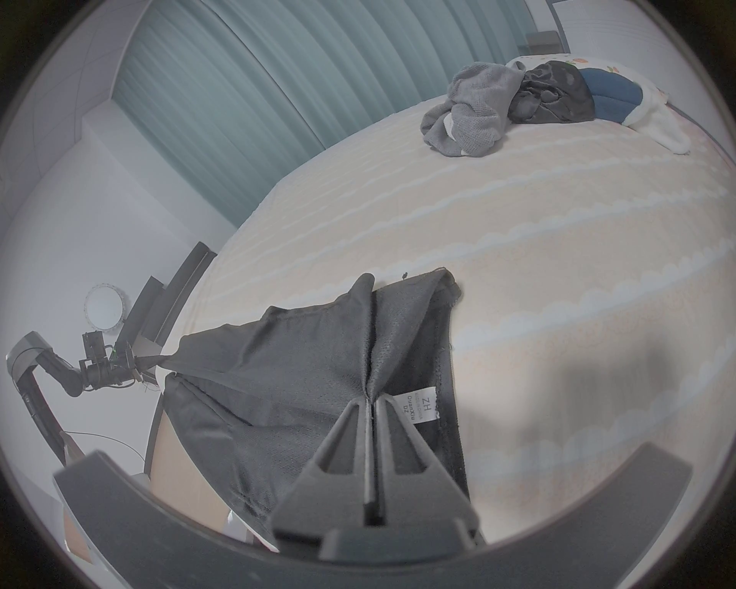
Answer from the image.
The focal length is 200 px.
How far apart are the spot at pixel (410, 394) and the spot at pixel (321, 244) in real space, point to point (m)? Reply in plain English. The estimated distance from the spot at pixel (321, 244) to the spot at pixel (410, 394) is 0.243 m.
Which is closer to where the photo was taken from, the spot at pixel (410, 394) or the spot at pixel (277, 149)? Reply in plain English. In the depth comparison of the spot at pixel (410, 394) and the spot at pixel (277, 149), the closer one is the spot at pixel (410, 394).
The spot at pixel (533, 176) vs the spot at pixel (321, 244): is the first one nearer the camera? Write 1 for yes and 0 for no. 1
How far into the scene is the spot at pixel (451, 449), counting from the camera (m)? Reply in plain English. The camera is separated from the spot at pixel (451, 449) by 0.087 m.
